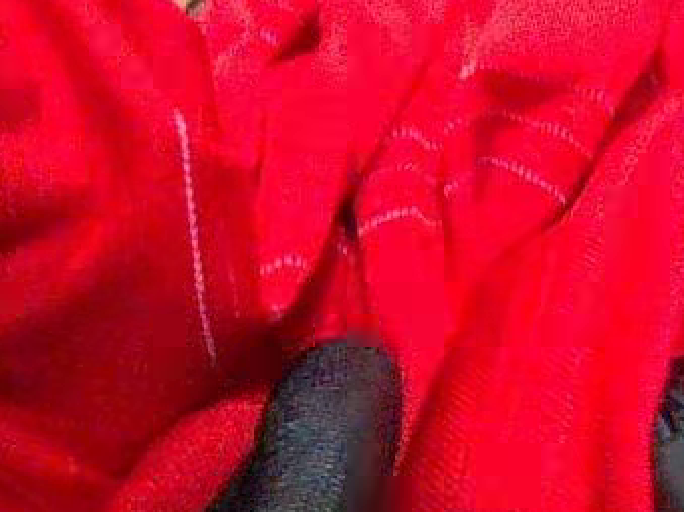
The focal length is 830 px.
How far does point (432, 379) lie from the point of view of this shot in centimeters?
9.1
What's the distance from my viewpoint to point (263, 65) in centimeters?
12.1
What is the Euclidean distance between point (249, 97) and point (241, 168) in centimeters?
2.1
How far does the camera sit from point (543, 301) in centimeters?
8.8
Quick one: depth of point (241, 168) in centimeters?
9.6
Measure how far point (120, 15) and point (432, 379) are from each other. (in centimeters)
5.2
